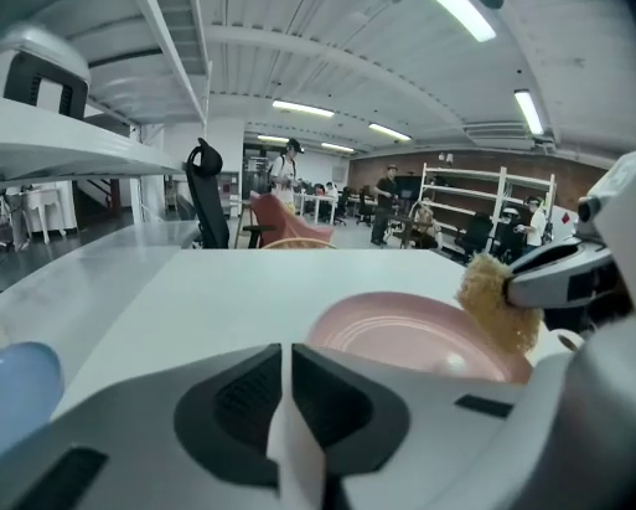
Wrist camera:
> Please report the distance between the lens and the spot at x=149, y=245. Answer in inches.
27.4 inches, roughly.
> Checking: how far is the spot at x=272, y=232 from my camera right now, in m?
Estimated at 1.515 metres.
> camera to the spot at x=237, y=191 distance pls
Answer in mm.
About 4596 millimetres.
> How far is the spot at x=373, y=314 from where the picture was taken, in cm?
Somewhere near 22.3 centimetres.
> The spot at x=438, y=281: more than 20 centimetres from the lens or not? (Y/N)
Y
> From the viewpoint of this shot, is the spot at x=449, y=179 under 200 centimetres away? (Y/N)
N
